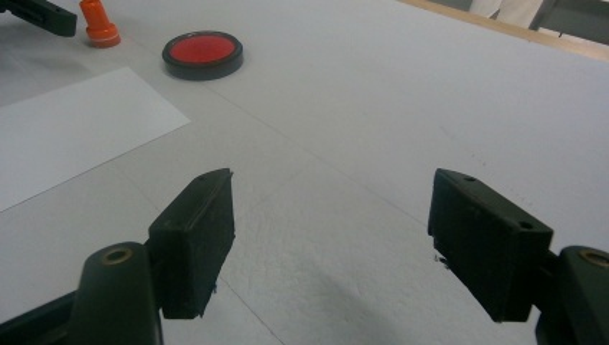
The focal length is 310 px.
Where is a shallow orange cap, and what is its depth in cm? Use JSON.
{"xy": [102, 32], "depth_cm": 28.6}
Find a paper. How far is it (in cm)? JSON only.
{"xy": [71, 128], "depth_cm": 21.2}
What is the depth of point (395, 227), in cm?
16.4
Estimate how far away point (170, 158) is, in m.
0.20
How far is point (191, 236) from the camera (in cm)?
6.6
